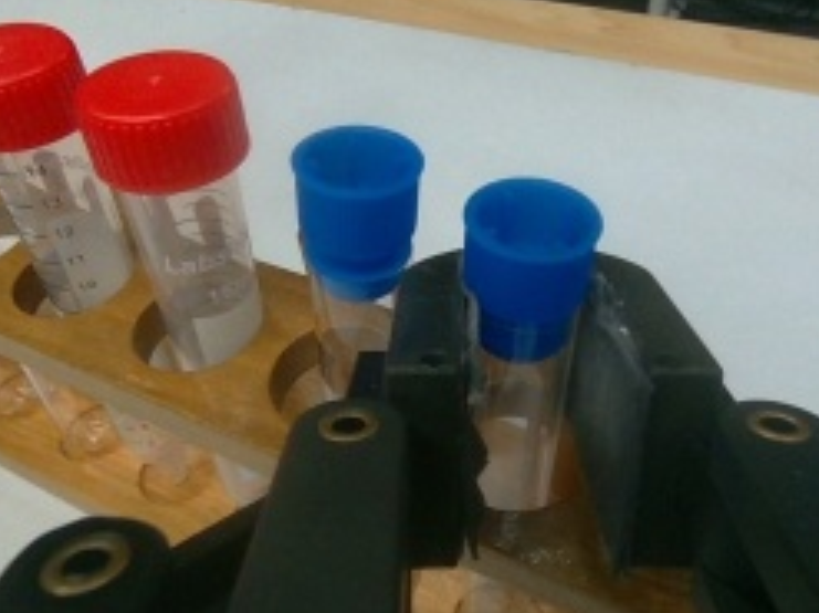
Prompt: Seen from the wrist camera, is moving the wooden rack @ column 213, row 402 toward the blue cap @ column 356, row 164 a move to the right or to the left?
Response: right

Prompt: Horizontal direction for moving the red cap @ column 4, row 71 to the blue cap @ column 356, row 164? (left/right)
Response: right

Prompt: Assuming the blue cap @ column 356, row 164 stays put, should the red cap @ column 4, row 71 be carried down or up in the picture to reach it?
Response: down

